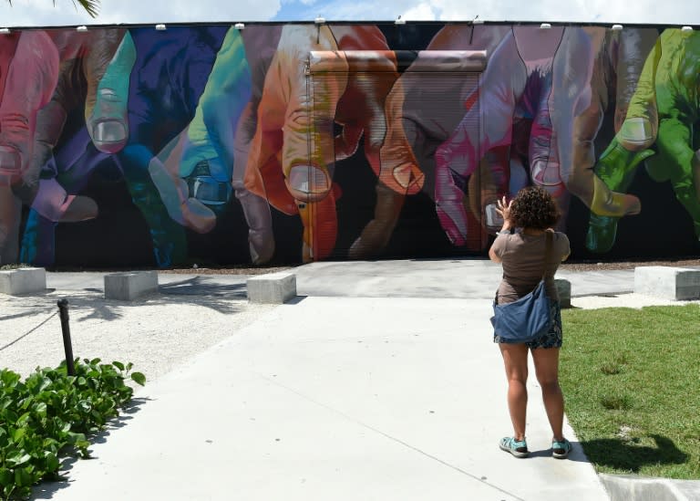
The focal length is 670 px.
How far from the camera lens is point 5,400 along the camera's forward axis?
14.7ft

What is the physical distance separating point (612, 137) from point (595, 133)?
0.42 metres

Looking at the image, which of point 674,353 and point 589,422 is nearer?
point 589,422

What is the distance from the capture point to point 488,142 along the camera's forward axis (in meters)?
16.2

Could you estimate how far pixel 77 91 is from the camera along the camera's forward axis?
1659 cm

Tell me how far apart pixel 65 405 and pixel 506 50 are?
14.2 metres

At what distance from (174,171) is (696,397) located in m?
13.5

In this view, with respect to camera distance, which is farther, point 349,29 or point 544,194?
point 349,29

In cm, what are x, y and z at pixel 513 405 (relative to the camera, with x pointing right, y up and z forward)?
(99, -94, 409)

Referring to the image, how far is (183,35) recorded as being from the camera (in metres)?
16.4

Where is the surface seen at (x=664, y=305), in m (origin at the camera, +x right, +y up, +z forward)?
(4.60, -0.80, 9.84)

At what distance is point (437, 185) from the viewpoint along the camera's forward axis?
53.0 ft

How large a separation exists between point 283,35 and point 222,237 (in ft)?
16.7

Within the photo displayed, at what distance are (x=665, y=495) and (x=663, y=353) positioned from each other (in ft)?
13.7

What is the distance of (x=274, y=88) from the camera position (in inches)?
638

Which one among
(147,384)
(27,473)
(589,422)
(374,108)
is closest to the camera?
(27,473)

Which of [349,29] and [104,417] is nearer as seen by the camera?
[104,417]

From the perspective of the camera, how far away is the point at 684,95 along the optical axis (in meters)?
16.6

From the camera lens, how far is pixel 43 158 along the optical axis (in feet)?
54.5

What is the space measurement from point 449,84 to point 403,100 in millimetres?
1206

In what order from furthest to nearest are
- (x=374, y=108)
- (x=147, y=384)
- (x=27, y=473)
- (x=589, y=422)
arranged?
1. (x=374, y=108)
2. (x=147, y=384)
3. (x=589, y=422)
4. (x=27, y=473)

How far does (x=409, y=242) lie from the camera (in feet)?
53.2

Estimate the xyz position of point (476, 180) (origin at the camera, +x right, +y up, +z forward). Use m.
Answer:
(3.04, 1.69, 16.19)
